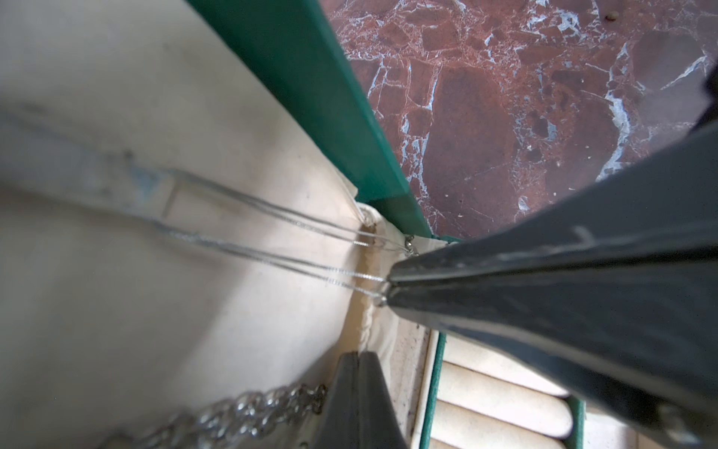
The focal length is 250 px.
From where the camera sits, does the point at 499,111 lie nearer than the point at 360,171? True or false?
false
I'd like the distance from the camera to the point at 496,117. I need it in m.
~0.221 m
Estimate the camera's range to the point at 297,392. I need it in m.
~0.076 m
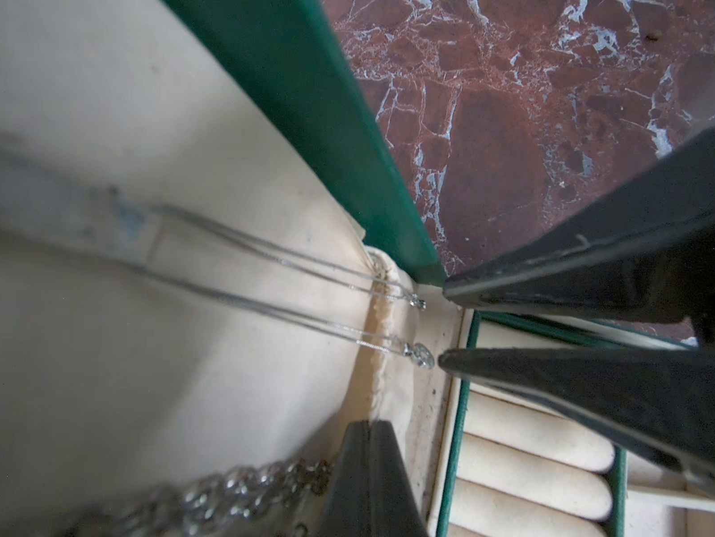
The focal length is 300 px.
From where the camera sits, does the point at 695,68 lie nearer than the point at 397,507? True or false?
false
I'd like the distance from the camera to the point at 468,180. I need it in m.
~0.218 m
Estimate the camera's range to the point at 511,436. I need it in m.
~0.124 m
